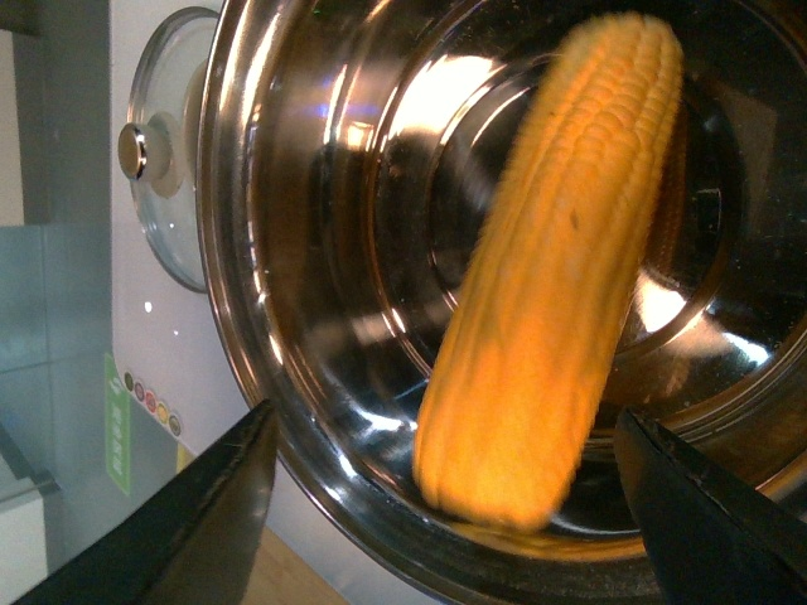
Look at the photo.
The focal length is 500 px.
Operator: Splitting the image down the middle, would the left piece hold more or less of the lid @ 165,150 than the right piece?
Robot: more
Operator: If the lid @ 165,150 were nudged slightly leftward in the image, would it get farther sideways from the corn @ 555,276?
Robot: yes
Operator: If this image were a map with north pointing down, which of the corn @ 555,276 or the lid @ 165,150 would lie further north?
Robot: the corn
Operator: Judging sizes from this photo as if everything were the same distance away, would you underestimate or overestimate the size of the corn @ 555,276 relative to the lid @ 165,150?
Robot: overestimate
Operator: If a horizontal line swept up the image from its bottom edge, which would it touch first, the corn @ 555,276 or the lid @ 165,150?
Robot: the corn
